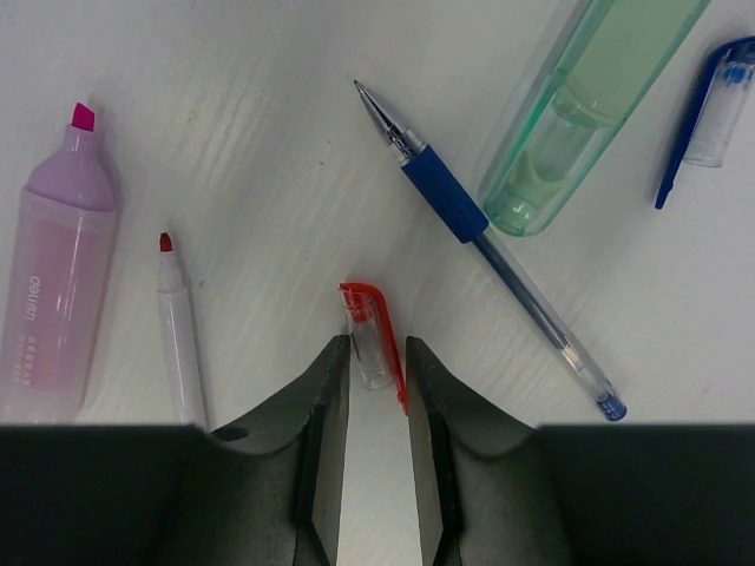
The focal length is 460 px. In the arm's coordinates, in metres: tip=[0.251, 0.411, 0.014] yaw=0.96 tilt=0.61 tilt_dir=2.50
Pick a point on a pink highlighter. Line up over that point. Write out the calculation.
Pink highlighter: at (52, 318)
Where the gripper would land: (376, 347)
Offset right in the image ≈ -0.094 m
Offset up in the image ≈ 0.014 m
Image right, in the arm's axes = (cos(yaw), sin(yaw)) = (cos(0.96), sin(0.96)) = (0.574, 0.819)
Image up, in the arm's axes = (-sin(yaw), cos(yaw)) = (-0.819, 0.574)
Move = offset right × image right + offset up × image up = -0.094 × (0.574, 0.819) + 0.014 × (-0.819, 0.574) = (-0.065, -0.069) m
Goal = tip + move = (0.251, 0.411) + (-0.065, -0.069) = (0.186, 0.342) m
Length of the move = √((-0.065)² + (-0.069)²) = 0.095 m
Lined up to begin with (within 0.02 m)? 0.095 ≥ 0.02, so no
